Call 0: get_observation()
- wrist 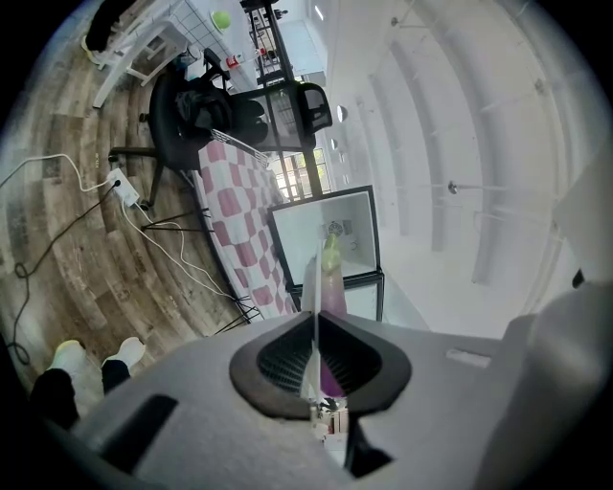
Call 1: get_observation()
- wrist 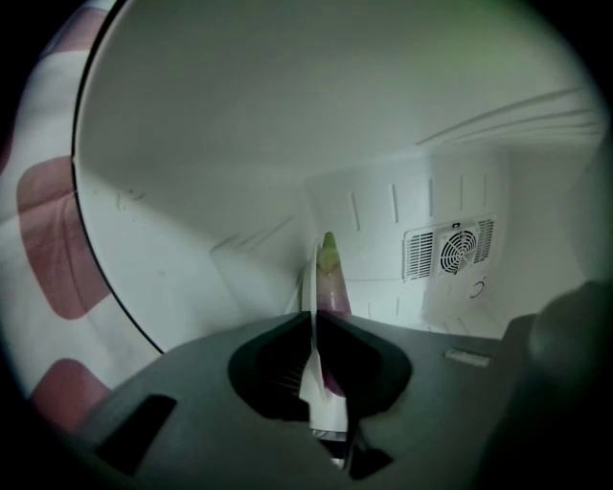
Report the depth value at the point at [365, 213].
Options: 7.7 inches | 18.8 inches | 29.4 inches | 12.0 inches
7.7 inches
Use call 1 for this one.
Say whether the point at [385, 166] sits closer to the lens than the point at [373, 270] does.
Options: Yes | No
Yes
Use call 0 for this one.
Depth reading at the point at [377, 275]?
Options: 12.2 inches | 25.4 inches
25.4 inches
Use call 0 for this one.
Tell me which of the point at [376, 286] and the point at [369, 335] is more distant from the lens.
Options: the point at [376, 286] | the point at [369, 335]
the point at [376, 286]
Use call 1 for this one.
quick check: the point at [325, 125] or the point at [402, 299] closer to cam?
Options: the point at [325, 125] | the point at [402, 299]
the point at [325, 125]
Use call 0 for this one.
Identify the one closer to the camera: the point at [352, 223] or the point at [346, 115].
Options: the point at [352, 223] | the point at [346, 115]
the point at [352, 223]
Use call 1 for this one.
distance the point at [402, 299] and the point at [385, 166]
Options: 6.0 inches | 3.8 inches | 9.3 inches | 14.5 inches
9.3 inches
